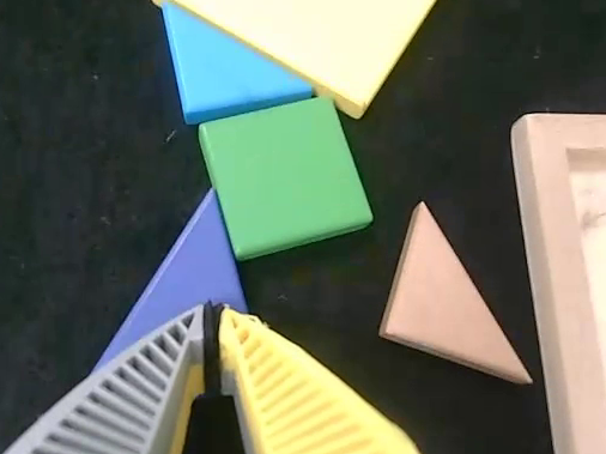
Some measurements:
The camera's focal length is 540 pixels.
(1) If the photo were a map with north at the top, would the yellow triangle near x=338, y=19 be south of the green square?
Solution: no
(2) From the camera's view, can you rule out the green square being to the right of the tan triangle near x=438, y=315?
Solution: yes
(3) If you reflected this image in a mirror held along its bottom edge, would the reflection show the tan triangle near x=438, y=315 to the left or right of the green square?
Solution: right
(4) Supposing the image were spun a quarter turn four times, would the blue triangle near x=197, y=273 lie to the left or right of the yellow triangle near x=338, y=19?
Solution: left
